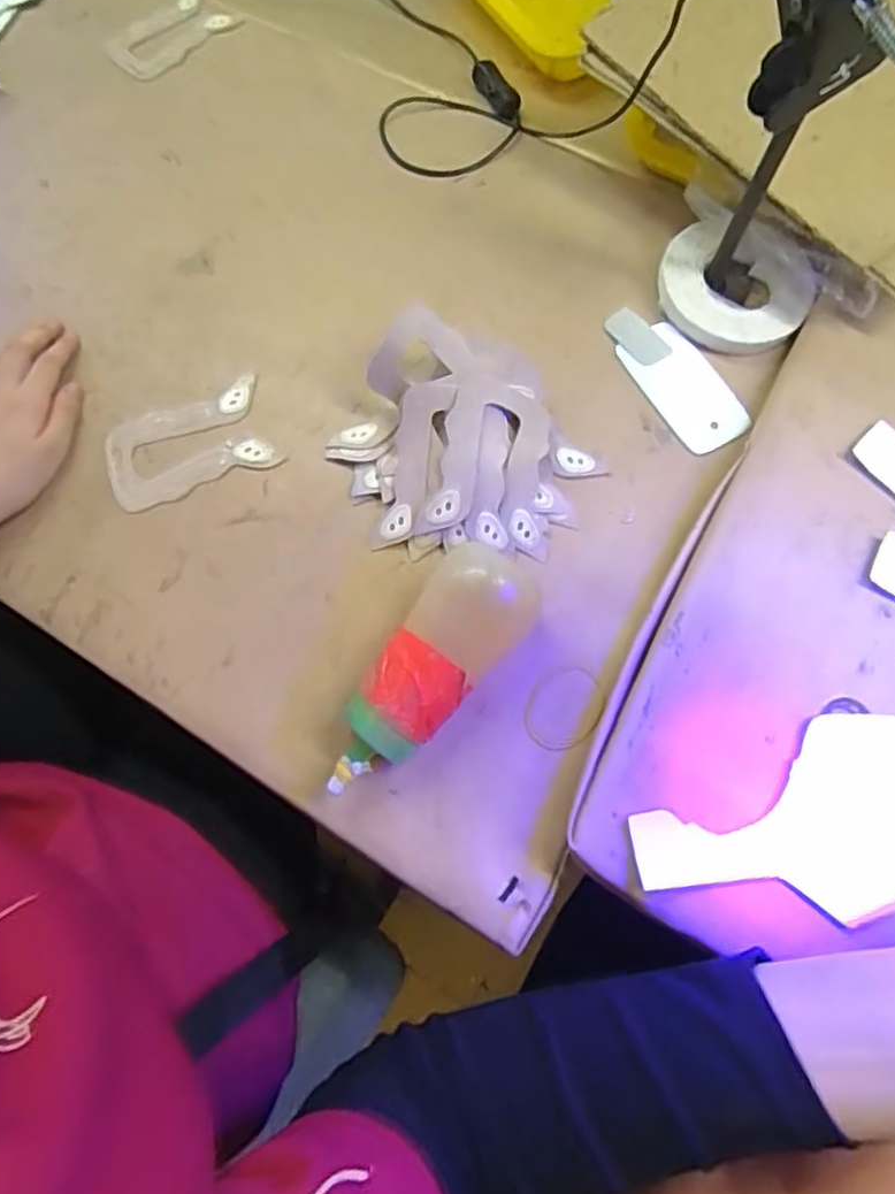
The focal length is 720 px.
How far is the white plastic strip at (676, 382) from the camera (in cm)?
52.1
